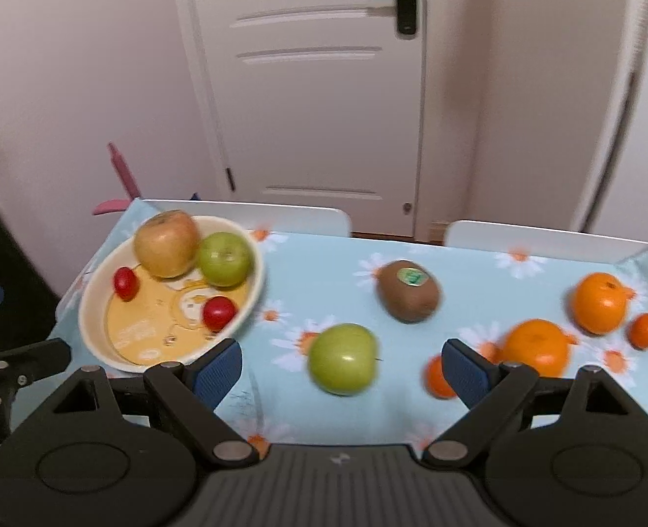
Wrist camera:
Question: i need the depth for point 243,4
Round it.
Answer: 96 centimeters from the camera.

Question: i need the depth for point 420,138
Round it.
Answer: 118 centimeters from the camera.

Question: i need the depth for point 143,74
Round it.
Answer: 93 centimeters from the camera.

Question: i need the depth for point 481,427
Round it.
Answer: 6 centimeters from the camera.

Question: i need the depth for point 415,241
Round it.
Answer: 151 centimeters from the camera.

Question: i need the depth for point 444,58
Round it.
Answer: 96 centimeters from the camera.

